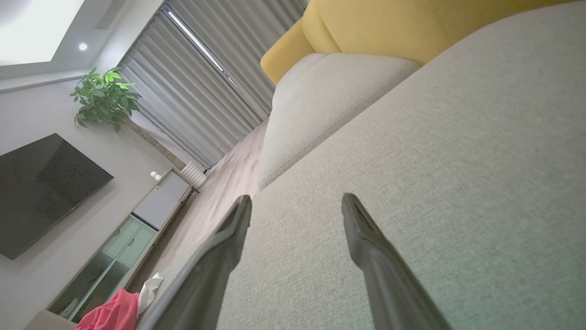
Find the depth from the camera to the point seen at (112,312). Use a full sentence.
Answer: The z-distance from the camera to the point seen at (112,312) is 1.4 ft.
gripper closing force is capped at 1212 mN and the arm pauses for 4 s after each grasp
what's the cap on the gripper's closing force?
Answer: the closing force is capped at 1212 mN.
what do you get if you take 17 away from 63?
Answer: 63 minus 17 is 46.
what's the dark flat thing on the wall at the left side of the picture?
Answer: it's a wall-mounted tv.
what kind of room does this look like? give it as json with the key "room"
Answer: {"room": "living room"}
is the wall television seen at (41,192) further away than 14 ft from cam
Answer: No.
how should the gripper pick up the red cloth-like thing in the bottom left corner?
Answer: pinch a loose fold and lift slowly
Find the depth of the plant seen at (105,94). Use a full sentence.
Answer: The z-distance from the camera to the plant seen at (105,94) is 8.8 ft.
